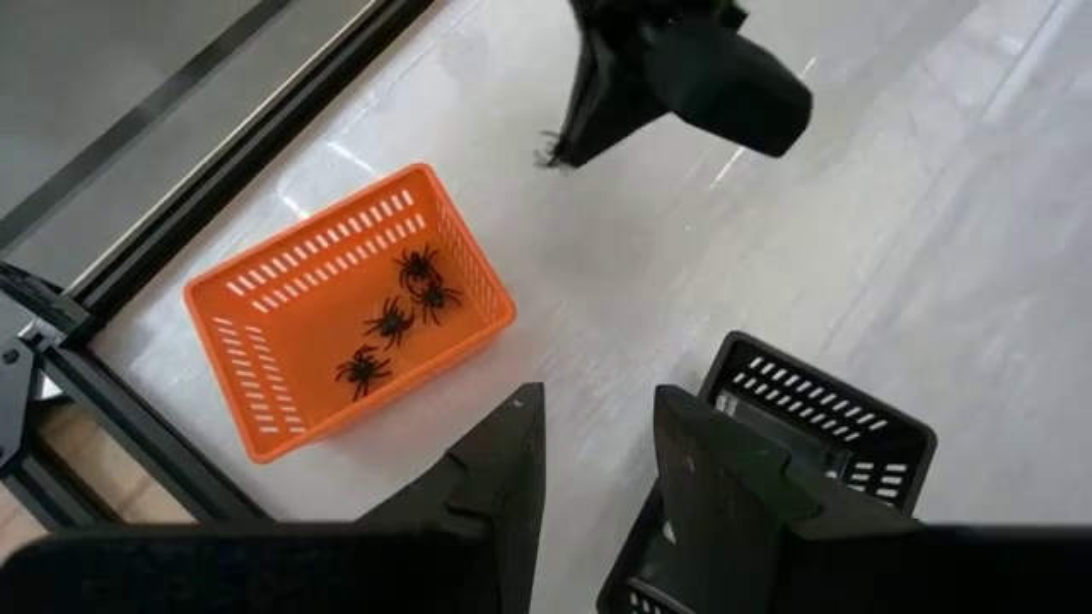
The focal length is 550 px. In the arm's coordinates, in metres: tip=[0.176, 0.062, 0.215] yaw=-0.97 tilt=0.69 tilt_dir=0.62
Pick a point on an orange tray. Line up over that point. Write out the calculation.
Orange tray: pixel (282, 304)
Where the gripper would land: (574, 473)
Offset right in the image ≈ -0.181 m
Offset up in the image ≈ 0.100 m
Image right, in the arm's axes = (cos(yaw), sin(yaw)) = (cos(-0.97), sin(-0.97)) = (0.565, -0.825)
Image up, in the arm's axes = (-sin(yaw), cos(yaw)) = (0.825, 0.565)
Move = offset right × image right + offset up × image up = -0.181 × (0.565, -0.825) + 0.100 × (0.825, 0.565) = (-0.020, 0.206) m
Target = tip + move = (0.176, 0.062) + (-0.020, 0.206) = (0.156, 0.268) m
Length of the move = √((-0.020)² + 0.206²) = 0.207 m
Lined up before moving (within 0.02 m)? 0.207 ≥ 0.02, so no
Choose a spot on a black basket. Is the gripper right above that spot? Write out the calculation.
Black basket: pixel (843, 434)
Where the gripper would land: (574, 473)
Offset right in the image ≈ 0.150 m
Offset up in the image ≈ 0.019 m
Image right, in the arm's axes = (cos(yaw), sin(yaw)) = (cos(-0.97), sin(-0.97)) = (0.565, -0.825)
Image up, in the arm's axes = (-sin(yaw), cos(yaw)) = (0.825, 0.565)
Move = offset right × image right + offset up × image up = 0.150 × (0.565, -0.825) + 0.019 × (0.825, 0.565) = (0.100, -0.113) m
Target = tip + move = (0.176, 0.062) + (0.100, -0.113) = (0.276, -0.051) m
Length of the move = √(0.100² + (-0.113)²) = 0.151 m
Lined up (within 0.02 m)? 0.151 ≥ 0.02, so no
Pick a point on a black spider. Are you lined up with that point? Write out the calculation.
Black spider: pixel (362, 367)
Where the gripper would land: (574, 473)
Offset right in the image ≈ -0.129 m
Offset up in the image ≈ 0.062 m
Image right, in the arm's axes = (cos(yaw), sin(yaw)) = (cos(-0.97), sin(-0.97)) = (0.565, -0.825)
Image up, in the arm's axes = (-sin(yaw), cos(yaw)) = (0.825, 0.565)
Move = offset right × image right + offset up × image up = -0.129 × (0.565, -0.825) + 0.062 × (0.825, 0.565) = (-0.022, 0.141) m
Target = tip + move = (0.176, 0.062) + (-0.022, 0.141) = (0.154, 0.203) m
Length of the move = √((-0.022)² + 0.141²) = 0.143 m
Lined up (within 0.02 m)? 0.143 ≥ 0.02, so no
